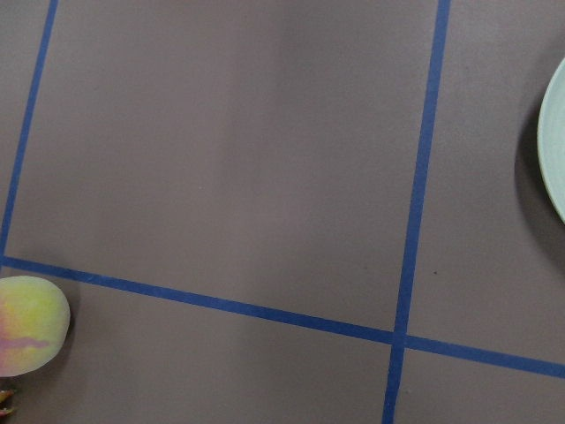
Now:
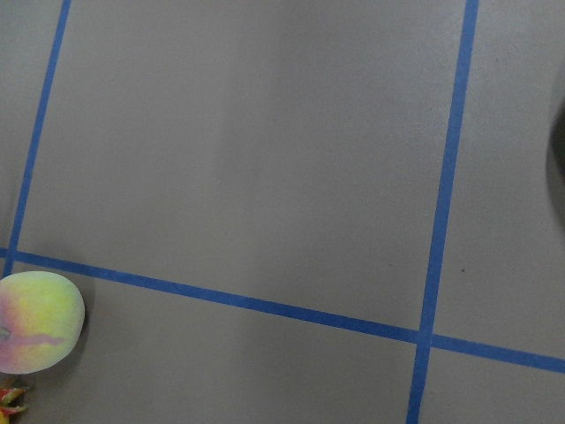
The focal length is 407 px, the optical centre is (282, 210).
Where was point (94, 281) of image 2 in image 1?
[80, 285]
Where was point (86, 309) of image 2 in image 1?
[72, 313]
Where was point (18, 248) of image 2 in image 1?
[6, 253]
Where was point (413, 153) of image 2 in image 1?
[387, 158]
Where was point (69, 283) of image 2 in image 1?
[54, 287]
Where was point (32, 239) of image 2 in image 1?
[18, 245]
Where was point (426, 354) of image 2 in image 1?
[401, 355]
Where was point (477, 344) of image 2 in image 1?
[448, 343]
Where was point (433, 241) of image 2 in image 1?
[406, 244]
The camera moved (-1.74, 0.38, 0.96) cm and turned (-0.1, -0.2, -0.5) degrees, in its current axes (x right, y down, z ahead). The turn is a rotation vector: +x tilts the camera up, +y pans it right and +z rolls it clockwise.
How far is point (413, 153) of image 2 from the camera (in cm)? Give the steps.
Match in image 1: (387, 158)
Lens distortion: small
Corrected for the turn = (387, 158) rotated by (0.1, 0.2, 0.5) degrees = (389, 158)
Parallax in x = 389 − 413 = -24 px
Pixels from centre = 389 − 282 = 107 px
Depth = (focal length × move right − pixels from centre × move ahead) ÷ parallax = (407 × (-1.74) − 107 × 0.96) ÷ (-24) = (-708.18 − 102.72) ÷ (-24) = -810.9 ÷ (-24) = 33.8 cm
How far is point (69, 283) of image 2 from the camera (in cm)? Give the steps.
Match in image 1: (54, 287)
Lens distortion: small
Corrected for the turn = (54, 287) rotated by (0.1, 0.2, 0.5) degrees = (55, 284)
Parallax in x = 55 − 69 = -14 px
Pixels from centre = 55 − 282 = -227 px
Depth = (focal length × move right − pixels from centre × move ahead) ÷ parallax = (407 × (-1.74) − (-227) × 0.96) ÷ (-14) = (-708.18 − (-217.92)) ÷ (-14) = -490.26 ÷ (-14) = 35.0 cm
